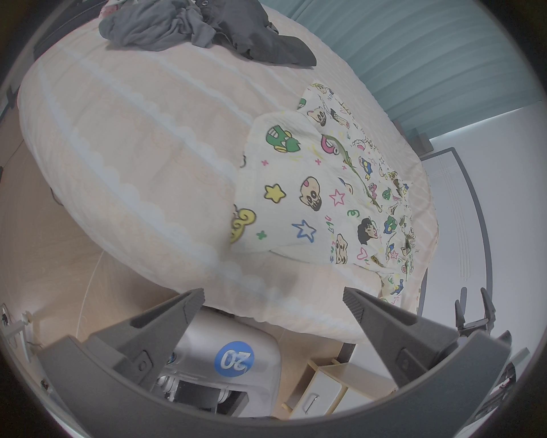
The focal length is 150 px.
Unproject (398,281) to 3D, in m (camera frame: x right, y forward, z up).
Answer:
(0.277, 0.247, -0.137)

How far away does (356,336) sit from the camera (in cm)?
22.8

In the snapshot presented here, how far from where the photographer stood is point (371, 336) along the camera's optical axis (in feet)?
0.17

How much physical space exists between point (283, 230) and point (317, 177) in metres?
0.09

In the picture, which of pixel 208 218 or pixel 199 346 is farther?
pixel 199 346

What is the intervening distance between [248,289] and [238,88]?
0.855 feet

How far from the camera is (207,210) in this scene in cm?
12.6

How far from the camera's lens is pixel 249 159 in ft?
0.50

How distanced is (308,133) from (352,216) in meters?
0.14

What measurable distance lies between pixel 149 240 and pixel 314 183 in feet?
0.62

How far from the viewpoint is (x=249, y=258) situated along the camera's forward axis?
135 millimetres

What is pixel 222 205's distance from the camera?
133mm

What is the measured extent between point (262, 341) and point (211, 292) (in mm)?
292

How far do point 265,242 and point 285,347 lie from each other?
2.445ft

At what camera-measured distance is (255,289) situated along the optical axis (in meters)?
0.14

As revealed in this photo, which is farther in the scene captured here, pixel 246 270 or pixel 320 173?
pixel 320 173

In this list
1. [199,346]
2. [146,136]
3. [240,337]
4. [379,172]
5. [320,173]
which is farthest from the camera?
[379,172]

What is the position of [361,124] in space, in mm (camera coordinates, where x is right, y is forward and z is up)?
(286, 378, 304)

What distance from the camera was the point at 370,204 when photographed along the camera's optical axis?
0.26 meters

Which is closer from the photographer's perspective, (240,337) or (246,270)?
(246,270)

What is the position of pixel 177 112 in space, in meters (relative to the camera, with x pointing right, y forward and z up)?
(-0.104, 0.121, 0.115)

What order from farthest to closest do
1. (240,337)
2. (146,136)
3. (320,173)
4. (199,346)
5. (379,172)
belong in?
1. (379,172)
2. (240,337)
3. (199,346)
4. (320,173)
5. (146,136)

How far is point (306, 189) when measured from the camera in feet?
0.58
